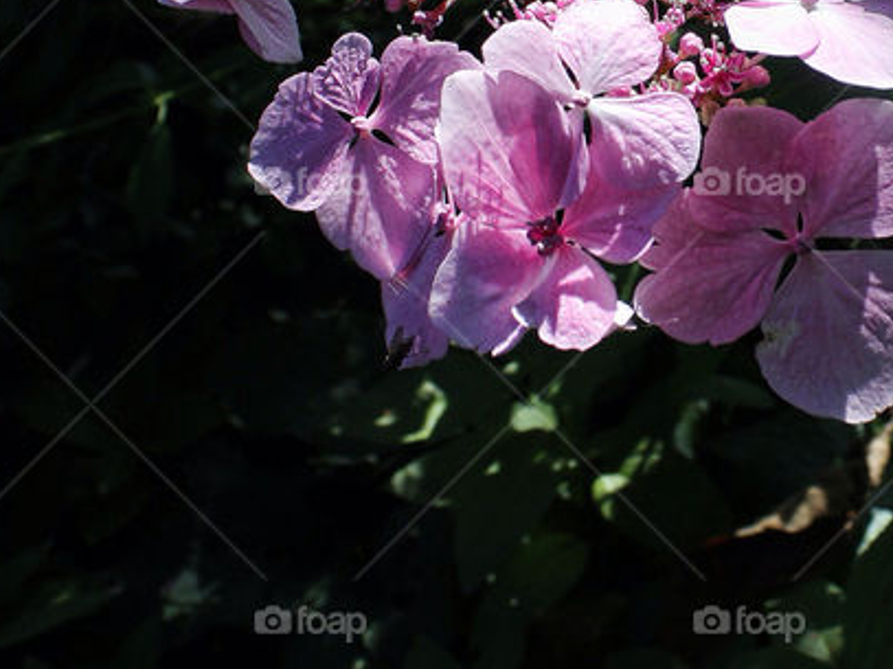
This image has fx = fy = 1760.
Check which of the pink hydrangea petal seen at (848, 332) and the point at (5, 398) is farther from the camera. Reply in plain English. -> The point at (5, 398) lies farther out.
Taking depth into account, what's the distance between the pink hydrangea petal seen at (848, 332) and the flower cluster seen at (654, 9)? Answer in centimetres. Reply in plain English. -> Best guess: 4.9 cm.
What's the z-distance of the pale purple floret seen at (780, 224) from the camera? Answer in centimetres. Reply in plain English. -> The camera is 22.1 cm from the pale purple floret seen at (780, 224).
